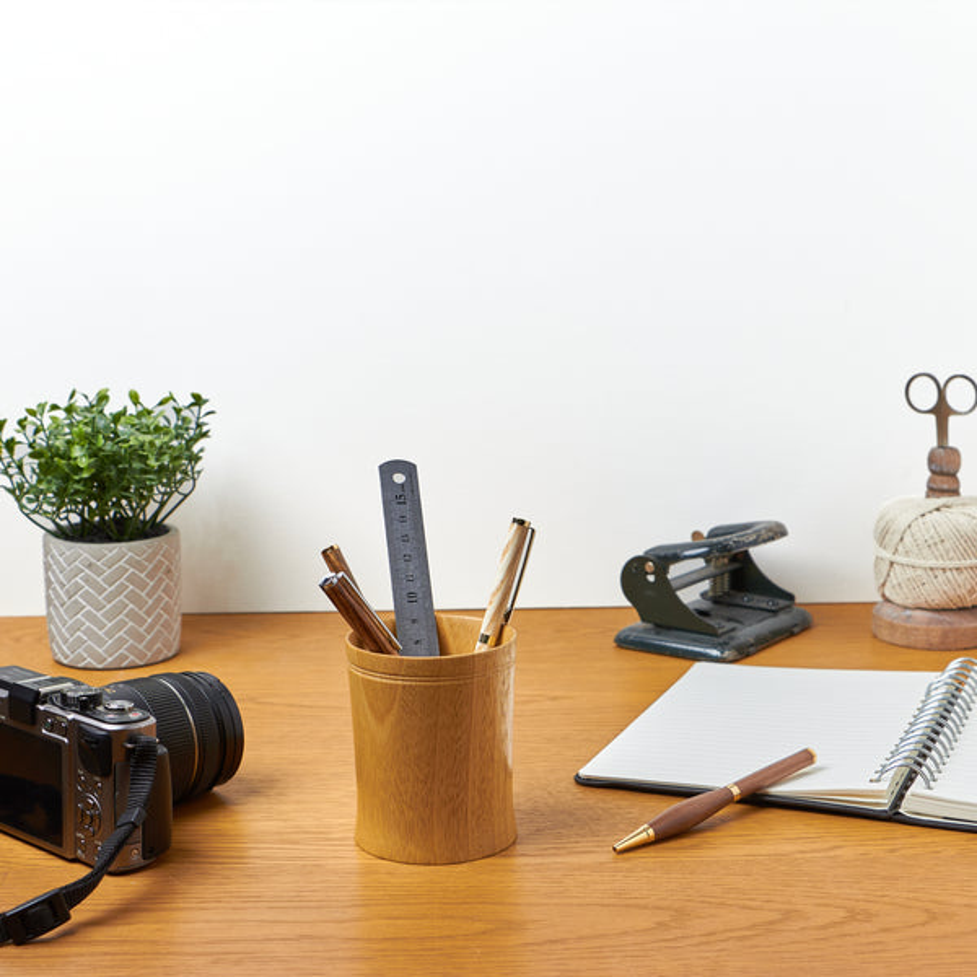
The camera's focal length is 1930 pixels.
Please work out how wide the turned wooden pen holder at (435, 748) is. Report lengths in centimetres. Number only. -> 7.1
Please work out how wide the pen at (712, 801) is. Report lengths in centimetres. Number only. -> 1.0
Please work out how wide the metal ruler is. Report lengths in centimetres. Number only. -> 1.7
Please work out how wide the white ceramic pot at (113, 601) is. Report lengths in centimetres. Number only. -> 8.2
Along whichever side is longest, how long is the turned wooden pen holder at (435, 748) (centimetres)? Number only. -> 11.3
